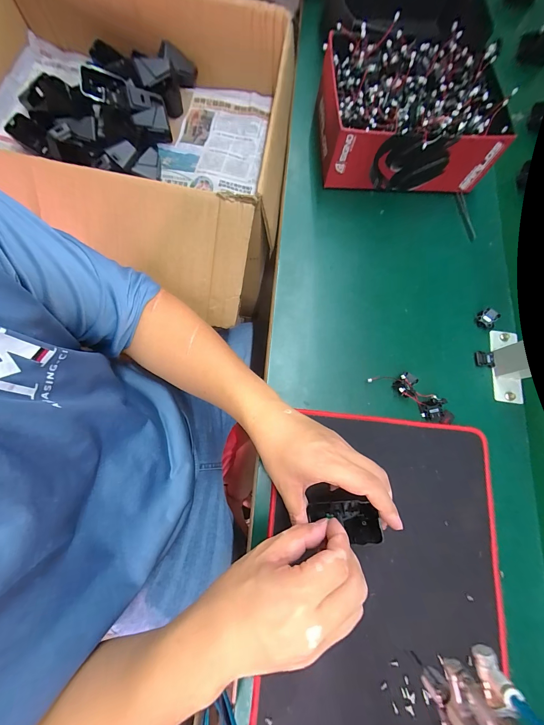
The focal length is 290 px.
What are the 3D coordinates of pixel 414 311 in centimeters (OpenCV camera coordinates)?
(20.4, -7.3, 41.3)

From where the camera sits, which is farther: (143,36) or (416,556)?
(143,36)

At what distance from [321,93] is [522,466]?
1.983 feet

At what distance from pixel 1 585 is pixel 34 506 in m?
0.045

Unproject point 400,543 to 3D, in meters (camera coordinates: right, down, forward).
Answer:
(0.149, 0.210, 0.339)

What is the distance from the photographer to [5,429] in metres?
0.198

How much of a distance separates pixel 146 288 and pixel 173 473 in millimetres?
247

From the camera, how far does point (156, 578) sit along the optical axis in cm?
41.0

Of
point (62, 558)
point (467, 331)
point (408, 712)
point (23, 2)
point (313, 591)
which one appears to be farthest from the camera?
point (23, 2)

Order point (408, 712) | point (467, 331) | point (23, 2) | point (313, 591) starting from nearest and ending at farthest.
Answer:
point (313, 591) < point (408, 712) < point (467, 331) < point (23, 2)

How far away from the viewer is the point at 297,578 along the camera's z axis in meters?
0.219

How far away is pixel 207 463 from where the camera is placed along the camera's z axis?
19.69 inches

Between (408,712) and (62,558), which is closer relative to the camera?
(62,558)

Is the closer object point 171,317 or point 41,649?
point 41,649

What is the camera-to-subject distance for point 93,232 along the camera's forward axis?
1.320 feet

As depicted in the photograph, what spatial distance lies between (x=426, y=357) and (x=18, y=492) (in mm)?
443

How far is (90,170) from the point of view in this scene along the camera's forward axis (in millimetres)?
361

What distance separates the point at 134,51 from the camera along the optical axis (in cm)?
48.3

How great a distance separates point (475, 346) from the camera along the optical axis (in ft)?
1.308

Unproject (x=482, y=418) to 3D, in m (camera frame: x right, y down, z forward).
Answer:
(0.272, 0.072, 0.376)

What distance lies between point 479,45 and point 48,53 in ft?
2.300

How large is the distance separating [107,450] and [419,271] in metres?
0.469

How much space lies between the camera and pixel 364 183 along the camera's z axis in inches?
16.98
